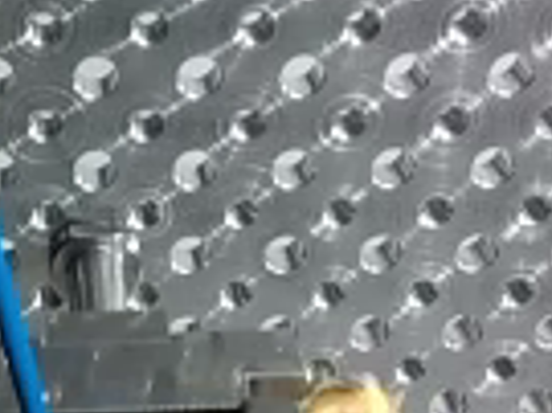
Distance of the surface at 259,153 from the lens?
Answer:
248 millimeters
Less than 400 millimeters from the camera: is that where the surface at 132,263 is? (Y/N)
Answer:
Y
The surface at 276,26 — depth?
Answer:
236 millimeters
